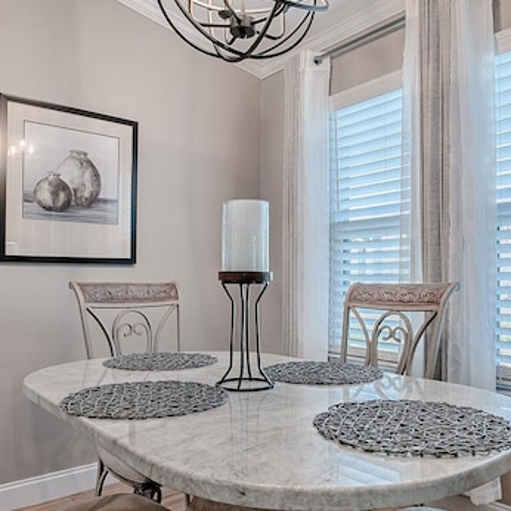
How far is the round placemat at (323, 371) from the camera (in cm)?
156.9
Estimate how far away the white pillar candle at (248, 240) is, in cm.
125.9
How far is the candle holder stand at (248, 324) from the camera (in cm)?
139.6
